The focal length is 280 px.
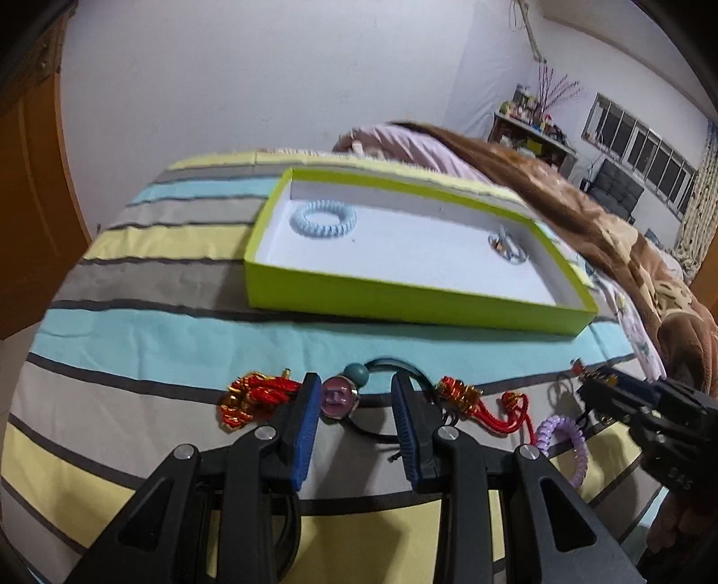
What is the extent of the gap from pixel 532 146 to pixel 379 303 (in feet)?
8.387

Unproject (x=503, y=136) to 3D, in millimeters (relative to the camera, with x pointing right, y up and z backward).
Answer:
(1284, 1475, -1774)

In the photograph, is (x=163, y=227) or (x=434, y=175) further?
(x=434, y=175)

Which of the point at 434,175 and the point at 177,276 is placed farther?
the point at 434,175

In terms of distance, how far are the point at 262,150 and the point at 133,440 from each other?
0.390 m

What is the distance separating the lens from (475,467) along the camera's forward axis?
0.060 meters

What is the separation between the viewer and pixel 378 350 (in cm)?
15.1

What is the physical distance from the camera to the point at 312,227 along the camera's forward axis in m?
0.208

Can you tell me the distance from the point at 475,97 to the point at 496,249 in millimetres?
2027

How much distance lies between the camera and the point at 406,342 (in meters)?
0.157

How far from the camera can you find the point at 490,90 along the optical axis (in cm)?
142.3

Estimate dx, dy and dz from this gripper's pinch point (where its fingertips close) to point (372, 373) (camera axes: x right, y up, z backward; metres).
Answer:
(0.010, 0.001, -0.010)

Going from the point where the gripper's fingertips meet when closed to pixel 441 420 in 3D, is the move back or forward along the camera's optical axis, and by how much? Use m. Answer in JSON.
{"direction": "back", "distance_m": 0.043}

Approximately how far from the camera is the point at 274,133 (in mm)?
1015

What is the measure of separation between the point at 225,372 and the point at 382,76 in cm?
153.8

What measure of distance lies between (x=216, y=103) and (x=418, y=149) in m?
0.859

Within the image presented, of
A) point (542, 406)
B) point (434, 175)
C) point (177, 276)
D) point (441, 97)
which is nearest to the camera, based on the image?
point (542, 406)

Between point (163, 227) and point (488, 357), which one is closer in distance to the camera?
point (488, 357)

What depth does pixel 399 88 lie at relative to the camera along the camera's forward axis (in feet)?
3.742

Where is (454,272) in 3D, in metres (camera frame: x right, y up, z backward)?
(0.081, 0.029, -0.211)

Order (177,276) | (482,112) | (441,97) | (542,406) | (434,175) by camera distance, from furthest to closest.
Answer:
(482,112) > (441,97) > (434,175) > (177,276) > (542,406)

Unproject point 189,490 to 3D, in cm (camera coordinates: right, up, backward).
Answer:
(-4.2, -4.7, -5.0)

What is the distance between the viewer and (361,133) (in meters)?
0.599

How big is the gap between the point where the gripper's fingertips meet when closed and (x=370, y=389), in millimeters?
11

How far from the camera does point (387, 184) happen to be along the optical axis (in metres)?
0.246

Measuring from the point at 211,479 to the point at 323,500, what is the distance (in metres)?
0.054

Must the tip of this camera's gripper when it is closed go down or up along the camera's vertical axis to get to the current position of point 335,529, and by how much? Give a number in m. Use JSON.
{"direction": "down", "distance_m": 0.056}
